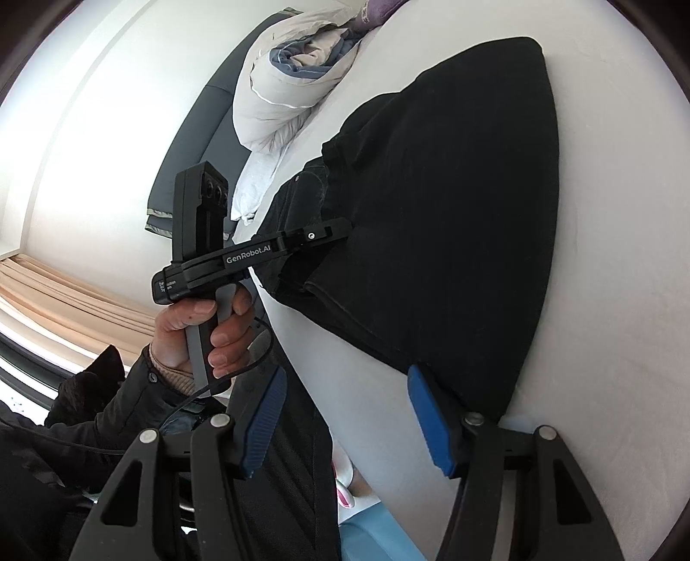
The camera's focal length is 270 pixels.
Depth reading at point (230, 299), in m? Digits only. 0.21
Please report how much more distance separates the camera from point (144, 290) than from point (453, 441). Give it in m. Digits only. 1.40
does the camera sit more than 0.1 metres from point (463, 463)
Write 1 for yes and 0 for no. 0
What's the range from the camera to point (231, 147), in m? Digits only. 1.39
